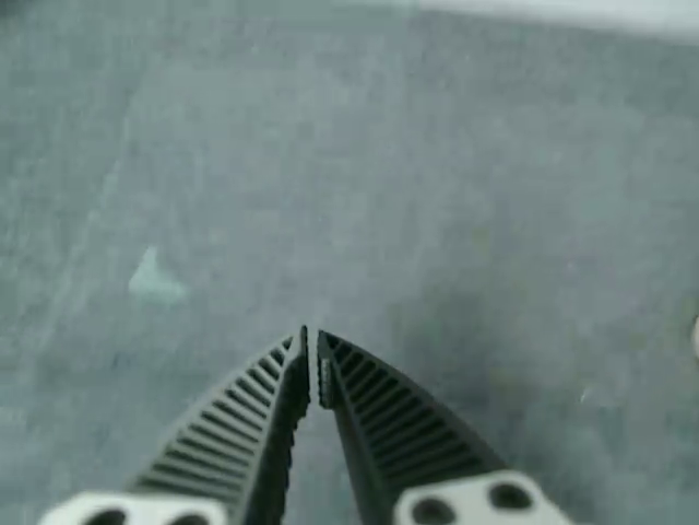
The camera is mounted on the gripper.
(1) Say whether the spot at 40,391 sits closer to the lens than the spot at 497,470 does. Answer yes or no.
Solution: no
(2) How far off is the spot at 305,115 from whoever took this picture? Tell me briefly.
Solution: Maybe 34.5 cm.
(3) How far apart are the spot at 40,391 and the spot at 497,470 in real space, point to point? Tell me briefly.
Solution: Straight line: 24.9 cm.
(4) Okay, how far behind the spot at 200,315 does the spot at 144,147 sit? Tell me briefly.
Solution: Approximately 5.1 cm.
